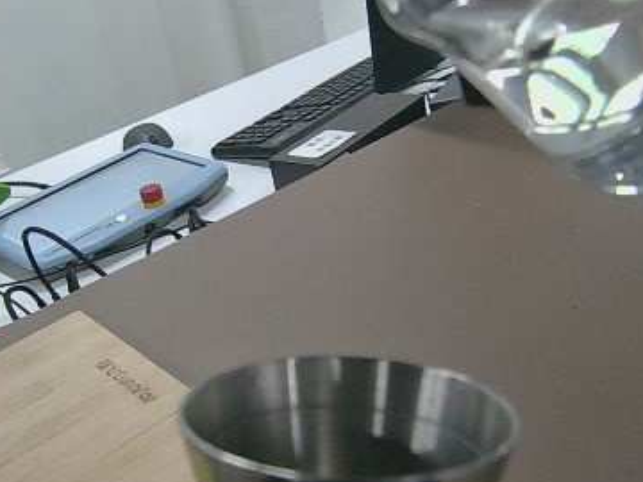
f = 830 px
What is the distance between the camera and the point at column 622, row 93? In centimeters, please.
about 14.1 cm
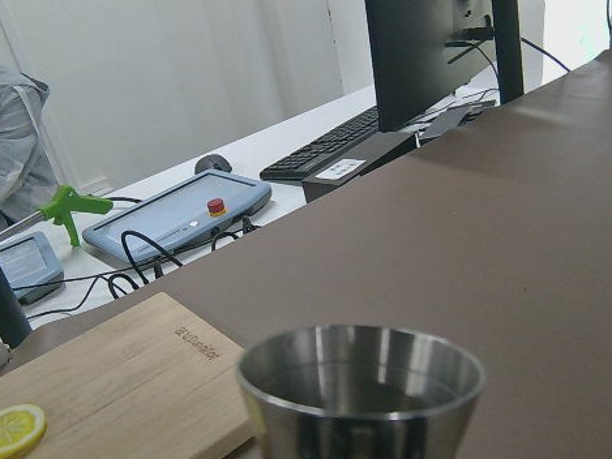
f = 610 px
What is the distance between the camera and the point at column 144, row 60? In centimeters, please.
about 260.1 cm
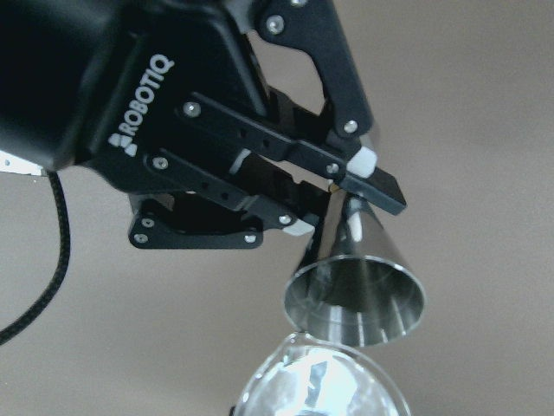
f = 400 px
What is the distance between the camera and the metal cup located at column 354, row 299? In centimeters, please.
about 15.7 cm
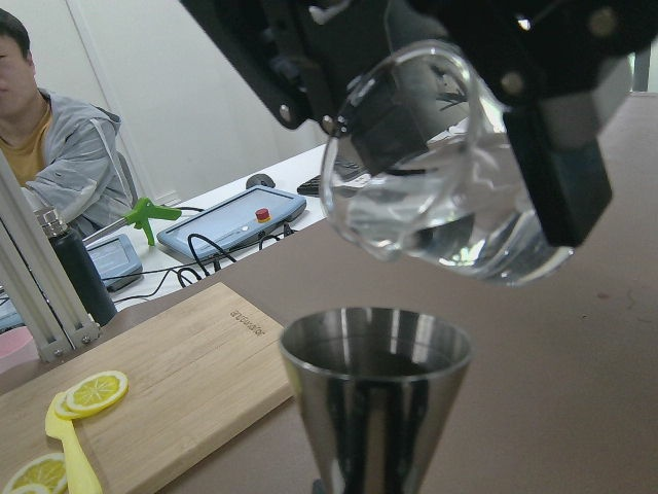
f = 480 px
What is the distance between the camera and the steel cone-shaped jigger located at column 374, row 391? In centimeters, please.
about 9.6 cm
